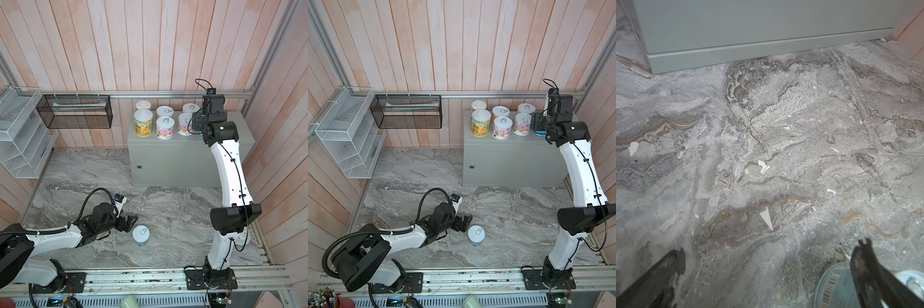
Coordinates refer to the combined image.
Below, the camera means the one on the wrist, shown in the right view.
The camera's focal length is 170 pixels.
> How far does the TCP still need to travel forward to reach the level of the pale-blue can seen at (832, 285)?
1.9 centimetres
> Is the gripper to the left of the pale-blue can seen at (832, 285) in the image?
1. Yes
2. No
1
